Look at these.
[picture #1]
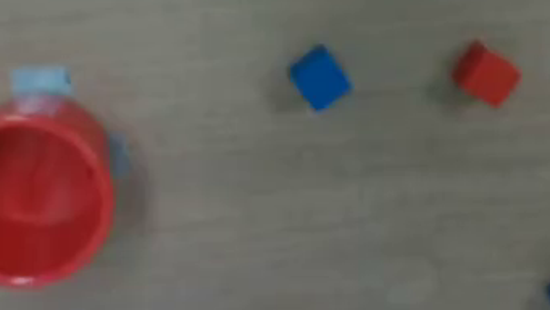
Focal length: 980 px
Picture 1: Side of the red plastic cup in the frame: left.
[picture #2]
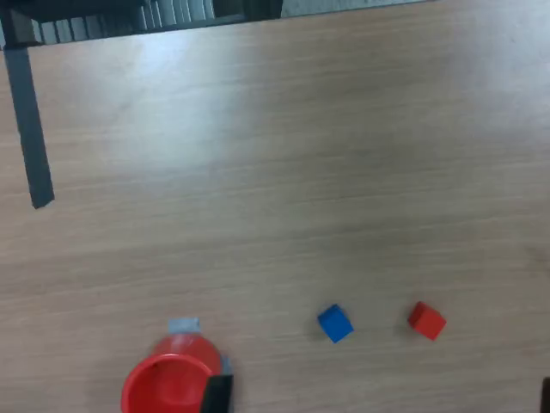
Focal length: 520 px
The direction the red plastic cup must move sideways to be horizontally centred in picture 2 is right.
